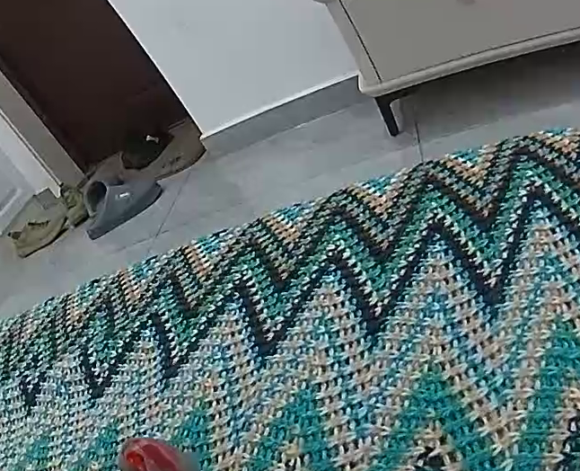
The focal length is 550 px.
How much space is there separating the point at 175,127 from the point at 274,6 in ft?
3.27

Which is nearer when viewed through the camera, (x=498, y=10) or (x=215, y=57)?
(x=498, y=10)

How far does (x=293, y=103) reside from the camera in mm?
1678

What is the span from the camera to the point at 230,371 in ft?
0.66

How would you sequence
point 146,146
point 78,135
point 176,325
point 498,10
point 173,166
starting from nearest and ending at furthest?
point 176,325
point 498,10
point 173,166
point 146,146
point 78,135

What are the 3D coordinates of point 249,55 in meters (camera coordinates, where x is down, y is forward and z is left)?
(-0.545, 1.605, 0.101)

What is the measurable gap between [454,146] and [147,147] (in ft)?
4.42

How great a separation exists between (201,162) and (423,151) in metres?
0.86

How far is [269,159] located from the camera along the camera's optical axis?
1633 mm

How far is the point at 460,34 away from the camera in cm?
119.9

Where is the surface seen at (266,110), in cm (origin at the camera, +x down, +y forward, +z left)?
(-39.3, 170.6, 6.3)

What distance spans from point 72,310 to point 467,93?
1.35 m

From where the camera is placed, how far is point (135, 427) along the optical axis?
197 millimetres

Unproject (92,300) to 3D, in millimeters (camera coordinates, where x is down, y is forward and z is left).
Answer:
(35, 293, 109)

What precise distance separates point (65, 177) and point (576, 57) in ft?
7.19

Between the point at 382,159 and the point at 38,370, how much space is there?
1152 mm

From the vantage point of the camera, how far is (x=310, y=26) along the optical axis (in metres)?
1.52

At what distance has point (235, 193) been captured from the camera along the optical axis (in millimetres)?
1549

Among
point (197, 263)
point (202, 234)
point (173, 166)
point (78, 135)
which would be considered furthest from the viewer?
point (78, 135)

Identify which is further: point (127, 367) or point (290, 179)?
point (290, 179)

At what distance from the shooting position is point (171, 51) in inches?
64.13

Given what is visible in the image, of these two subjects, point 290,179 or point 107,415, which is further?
point 290,179

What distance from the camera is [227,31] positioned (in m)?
1.56
